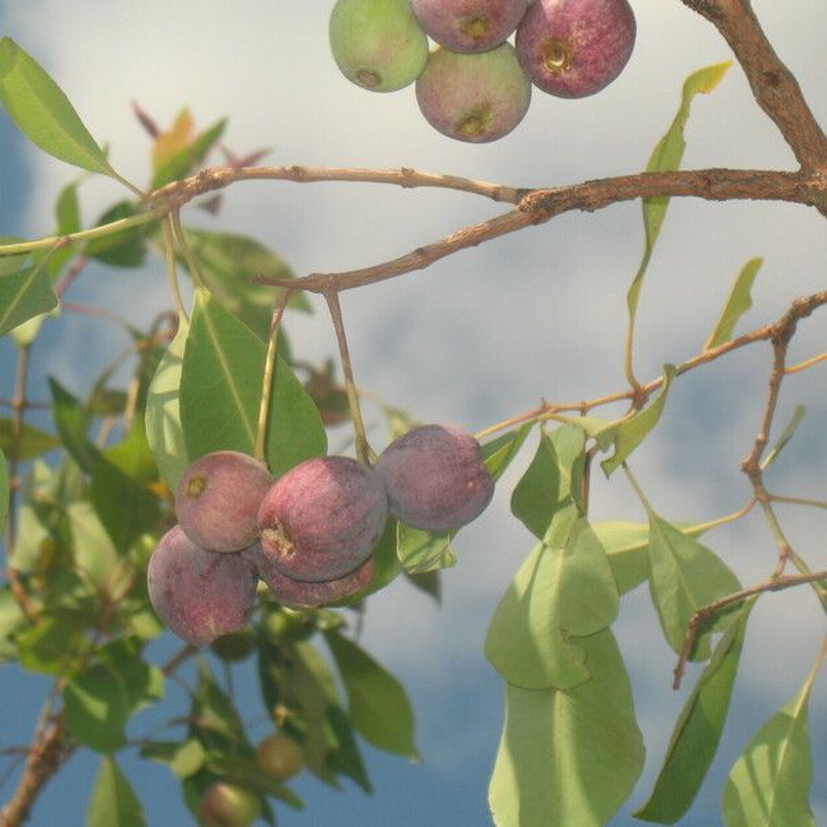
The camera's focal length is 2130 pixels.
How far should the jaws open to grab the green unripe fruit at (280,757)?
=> Roughly 1.7 centimetres.
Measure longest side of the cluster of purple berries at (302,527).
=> Roughly 7.2 centimetres.
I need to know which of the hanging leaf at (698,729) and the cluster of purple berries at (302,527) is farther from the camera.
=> The hanging leaf.
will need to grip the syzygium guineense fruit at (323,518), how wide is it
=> Roughly 2.7 centimetres.
